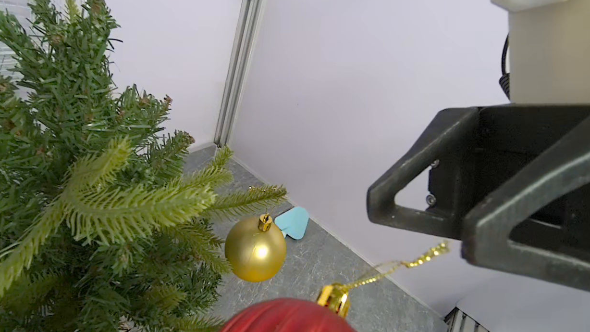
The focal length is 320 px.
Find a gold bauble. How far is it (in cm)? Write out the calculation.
Position in the image: (254, 245)
Edges: (229, 262), (282, 235)
Apparent span = sqrt((282 - 229)^2 + (262 - 235)^2) = 59 px
Real span: about 5.3 cm
Depth = focal length * real span / apparent span = 320 * 5.3 / 59 = 28.7 cm
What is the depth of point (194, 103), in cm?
80.0
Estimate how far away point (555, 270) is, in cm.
10.8
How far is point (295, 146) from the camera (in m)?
0.81
